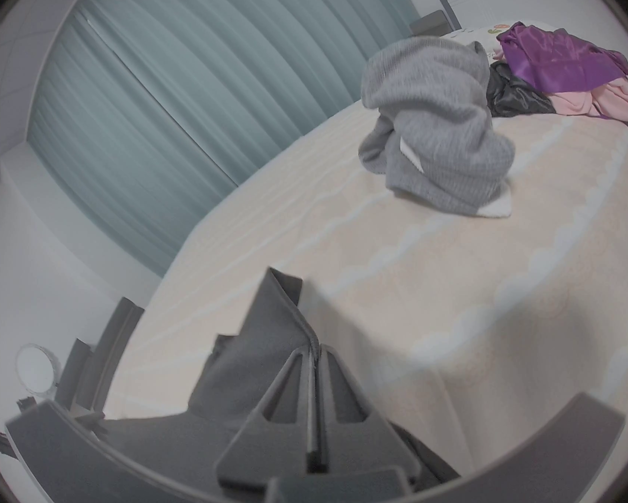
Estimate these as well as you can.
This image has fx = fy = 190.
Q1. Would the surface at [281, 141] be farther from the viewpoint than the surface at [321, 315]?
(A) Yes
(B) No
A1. A

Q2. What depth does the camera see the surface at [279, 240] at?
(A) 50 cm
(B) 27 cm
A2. B

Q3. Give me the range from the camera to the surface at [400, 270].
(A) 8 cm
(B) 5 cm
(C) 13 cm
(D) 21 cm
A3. C

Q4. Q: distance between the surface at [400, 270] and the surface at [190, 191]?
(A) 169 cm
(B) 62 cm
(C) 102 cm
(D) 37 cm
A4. A

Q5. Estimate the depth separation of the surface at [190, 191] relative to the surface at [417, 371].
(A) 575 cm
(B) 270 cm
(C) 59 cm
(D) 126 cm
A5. D

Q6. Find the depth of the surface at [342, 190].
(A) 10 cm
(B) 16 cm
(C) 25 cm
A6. C

